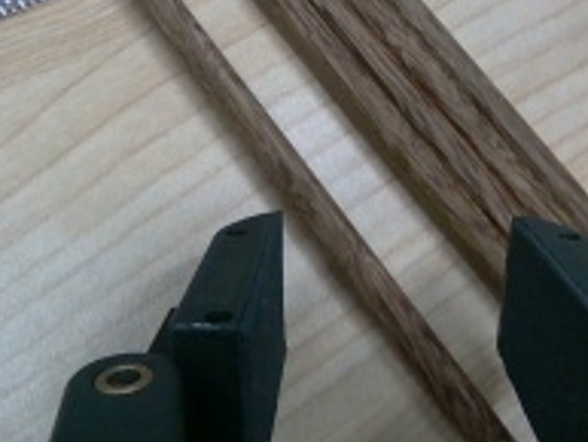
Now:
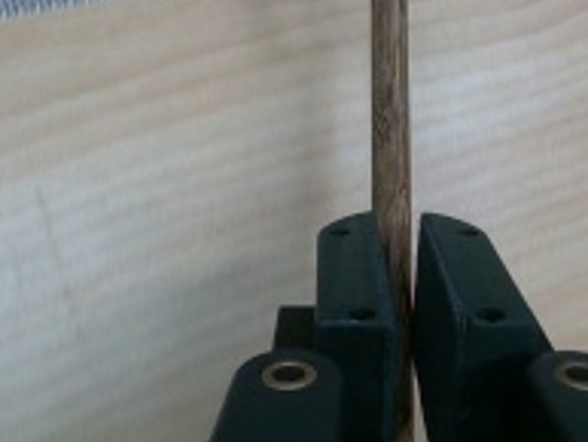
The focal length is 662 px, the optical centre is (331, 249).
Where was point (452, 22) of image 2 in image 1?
out of view
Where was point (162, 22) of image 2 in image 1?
out of view
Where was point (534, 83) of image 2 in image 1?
out of view
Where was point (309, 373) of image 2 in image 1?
on the gripper
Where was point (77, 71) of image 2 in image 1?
out of view
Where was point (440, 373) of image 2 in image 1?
on the gripper
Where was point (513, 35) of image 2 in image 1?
out of view
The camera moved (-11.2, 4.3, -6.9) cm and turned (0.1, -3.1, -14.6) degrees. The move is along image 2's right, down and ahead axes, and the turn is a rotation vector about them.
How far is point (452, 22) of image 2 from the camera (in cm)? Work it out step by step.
Same point in image 1: out of view, so can't triangulate
Depth by eye ≈ 18.0 cm
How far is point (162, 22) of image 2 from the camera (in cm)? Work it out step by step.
Same point in image 1: out of view, so can't triangulate
Depth by eye ≈ 16.4 cm
